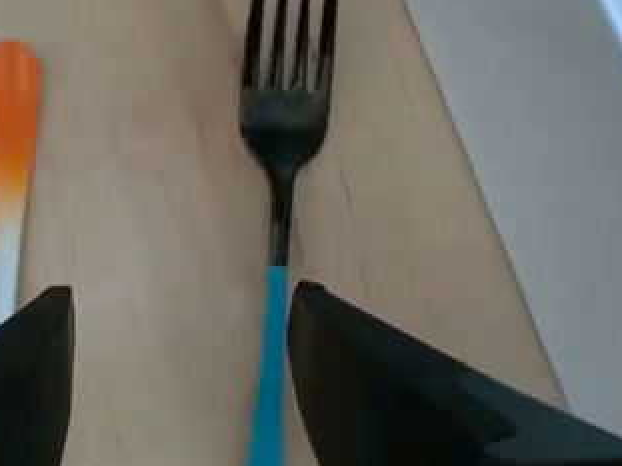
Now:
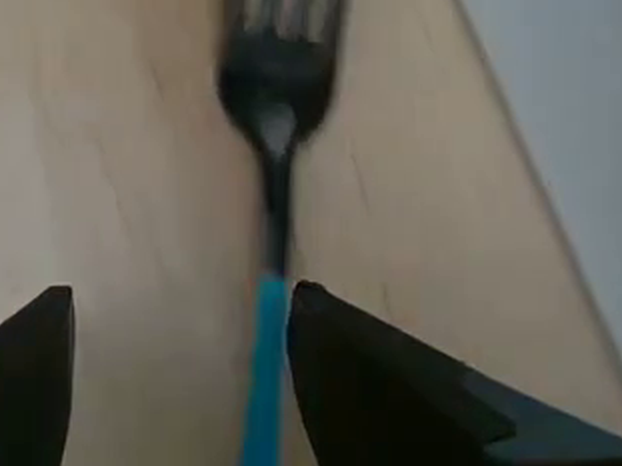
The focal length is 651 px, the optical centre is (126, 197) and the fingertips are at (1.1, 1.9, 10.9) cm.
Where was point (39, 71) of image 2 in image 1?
[117, 129]
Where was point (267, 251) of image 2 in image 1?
[274, 250]
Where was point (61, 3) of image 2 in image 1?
[130, 78]
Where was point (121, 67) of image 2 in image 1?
[173, 121]
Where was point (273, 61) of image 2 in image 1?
[280, 109]
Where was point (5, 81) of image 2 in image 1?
[96, 137]
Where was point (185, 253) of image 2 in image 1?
[218, 254]
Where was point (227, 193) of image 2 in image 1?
[248, 209]
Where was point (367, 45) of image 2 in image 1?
[353, 88]
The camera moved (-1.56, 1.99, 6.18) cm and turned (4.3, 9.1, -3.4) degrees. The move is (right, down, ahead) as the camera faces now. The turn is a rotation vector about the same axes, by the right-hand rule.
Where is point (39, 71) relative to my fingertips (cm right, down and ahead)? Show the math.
Match in image 1: (117, 129)
Lens distortion: small
Corrected for the turn = (117, 129) rotated by (-4.3, -9.1, 3.4) degrees = (15, 174)
Parallax in y = 174 - 71 = 103 px
Pixels from centre = 174 - 197 = -23 px
Depth = (focal length * move down - pixels from centre * move ahead) / parallax = (651 * 1.99 - (-23) * 6.18) / 103 = (1295.49 - (-142.14)) / 103 = 1437.63 / 103 = 14.0 cm
Right of the camera = (x - centre x) * depth / focal length = (39 - 126) * 14.0 / 651 = -1.9 cm
Down from the camera = (y - centre y) * depth / focal length = (71 - 197) * 14.0 / 651 = -2.7 cm
Offset = (right, down, depth) - fingertips = (-1.9, -2.7, 14.0) - (1.1, 1.9, 10.9) = (-3.0, -4.6, 3.1) cm
Between the fingers? no
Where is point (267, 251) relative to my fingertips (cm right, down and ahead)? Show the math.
Match in image 1: (274, 250)
Lens distortion: small
Corrected for the turn = (274, 250) rotated by (-4.3, -9.1, 3.4) degrees = (164, 303)
Parallax in x = 164 - 267 = -103 px
Pixels from centre = 164 - 126 = 38 px
Depth = (focal length * move right - pixels from centre * move ahead) / parallax = (651 * (-1.56) - 38 * 6.18) / (-103) = (-1015.56 - 234.84) / (-103) = -1250.4 / (-103) = 12.1 cm
Right of the camera = (x - centre x) * depth / focal length = (267 - 126) * 12.1 / 651 = 2.6 cm
Down from the camera = (y - centre y) * depth / focal length = (251 - 197) * 12.1 / 651 = 1.0 cm
Offset = (right, down, depth) - fingertips = (2.6, 1.0, 12.1) - (1.1, 1.9, 10.9) = (1.5, -0.9, 1.2) cm
Between the fingers? no
